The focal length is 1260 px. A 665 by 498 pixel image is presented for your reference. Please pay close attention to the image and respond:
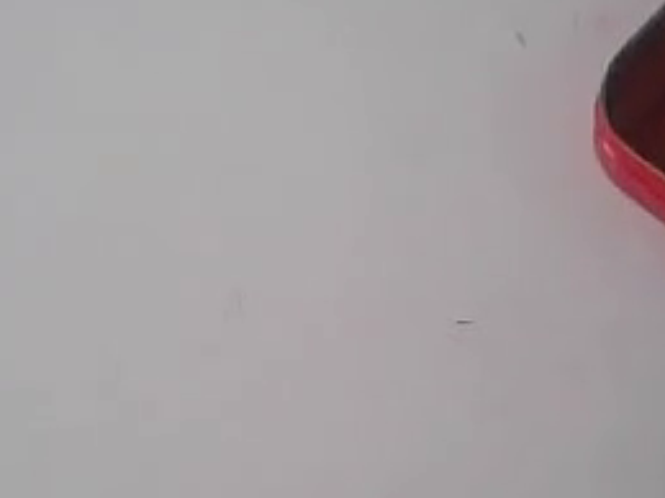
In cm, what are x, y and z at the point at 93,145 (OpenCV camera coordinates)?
(-7.3, -3.2, 38.7)

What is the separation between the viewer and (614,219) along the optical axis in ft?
1.216

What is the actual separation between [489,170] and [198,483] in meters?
0.127

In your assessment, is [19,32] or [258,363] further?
[19,32]

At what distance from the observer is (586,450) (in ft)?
1.111

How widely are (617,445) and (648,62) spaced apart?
0.115m

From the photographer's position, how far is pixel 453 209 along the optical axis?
37.4 cm

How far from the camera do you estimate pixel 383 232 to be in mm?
371

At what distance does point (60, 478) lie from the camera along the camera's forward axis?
33.9 cm

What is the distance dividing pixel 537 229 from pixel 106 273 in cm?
12.6

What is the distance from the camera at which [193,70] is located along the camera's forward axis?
399 millimetres

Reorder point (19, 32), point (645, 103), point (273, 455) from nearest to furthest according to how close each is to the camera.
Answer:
point (273, 455), point (645, 103), point (19, 32)

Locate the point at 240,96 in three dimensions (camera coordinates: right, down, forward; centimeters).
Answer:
(-2.9, -4.7, 39.4)

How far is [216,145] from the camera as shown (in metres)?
0.387

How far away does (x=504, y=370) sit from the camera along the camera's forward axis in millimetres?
350

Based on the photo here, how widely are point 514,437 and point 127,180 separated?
13.8 cm

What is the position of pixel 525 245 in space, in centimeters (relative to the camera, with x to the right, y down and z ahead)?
(5.6, -0.1, 36.7)

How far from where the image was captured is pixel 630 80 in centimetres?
37.2

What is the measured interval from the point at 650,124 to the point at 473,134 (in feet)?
0.171

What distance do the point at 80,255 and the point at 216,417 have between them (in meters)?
0.066

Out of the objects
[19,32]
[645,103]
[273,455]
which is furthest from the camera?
[19,32]

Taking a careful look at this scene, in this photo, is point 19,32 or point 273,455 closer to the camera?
point 273,455

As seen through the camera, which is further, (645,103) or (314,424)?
(645,103)
